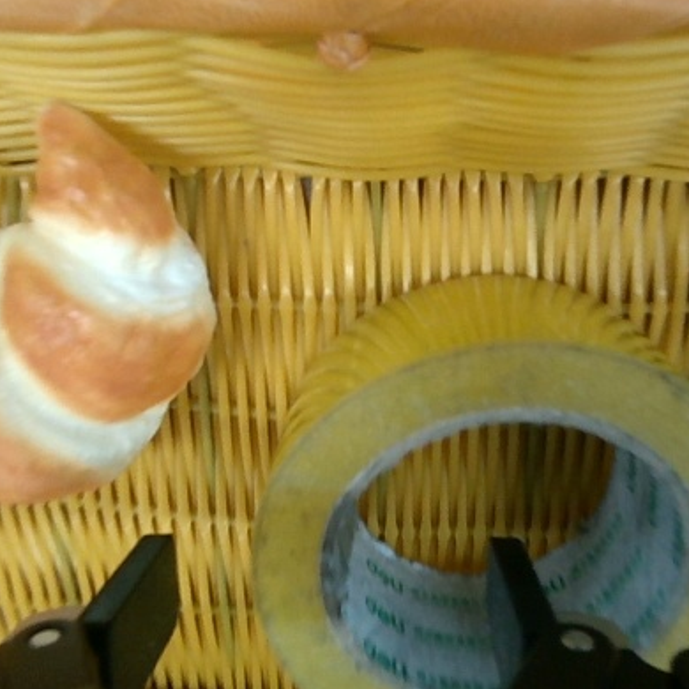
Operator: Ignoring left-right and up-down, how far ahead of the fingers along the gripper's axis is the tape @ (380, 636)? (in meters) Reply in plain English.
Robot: Looking down the gripper's axis, the fingertips are behind the tape @ (380, 636) by 0.007m.
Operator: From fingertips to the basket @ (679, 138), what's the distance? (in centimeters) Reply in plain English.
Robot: The basket @ (679, 138) sits 13.0cm from the gripper's fingertips.
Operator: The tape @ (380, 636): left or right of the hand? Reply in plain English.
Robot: To center on the tape @ (380, 636), the arm must translate right.
